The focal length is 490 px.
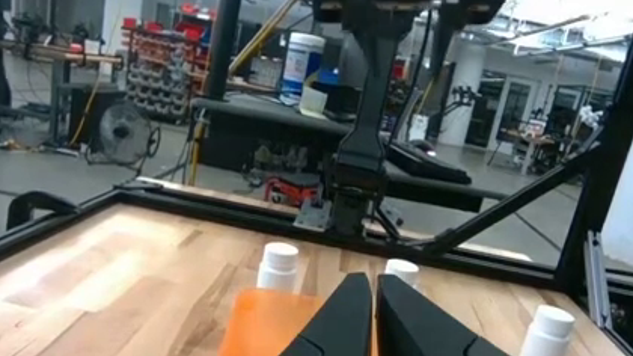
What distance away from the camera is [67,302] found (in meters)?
0.502

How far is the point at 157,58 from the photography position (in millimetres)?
4434

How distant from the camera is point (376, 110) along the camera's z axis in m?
0.697

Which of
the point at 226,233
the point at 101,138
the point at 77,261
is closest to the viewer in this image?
the point at 77,261

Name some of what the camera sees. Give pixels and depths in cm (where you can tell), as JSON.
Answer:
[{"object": "bottles", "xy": [281, 266], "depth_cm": 49.2}, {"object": "basket", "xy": [273, 341]}]

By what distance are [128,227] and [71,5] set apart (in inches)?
180.04

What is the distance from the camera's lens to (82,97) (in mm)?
3899

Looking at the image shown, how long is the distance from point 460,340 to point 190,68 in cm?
463.9

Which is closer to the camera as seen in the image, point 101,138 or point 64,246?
point 64,246

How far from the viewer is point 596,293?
0.752m

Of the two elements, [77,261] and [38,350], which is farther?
[77,261]

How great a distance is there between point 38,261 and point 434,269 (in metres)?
0.576

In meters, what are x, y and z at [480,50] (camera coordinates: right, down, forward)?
(1.604, -1.241, 4.812)

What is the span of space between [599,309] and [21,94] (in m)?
4.788

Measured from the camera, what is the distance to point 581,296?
0.800 m

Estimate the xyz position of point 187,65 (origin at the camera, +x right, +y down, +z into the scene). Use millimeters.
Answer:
(-1148, -995, 4457)

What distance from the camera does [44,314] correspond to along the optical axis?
0.475 metres

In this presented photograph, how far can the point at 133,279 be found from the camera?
0.576 m
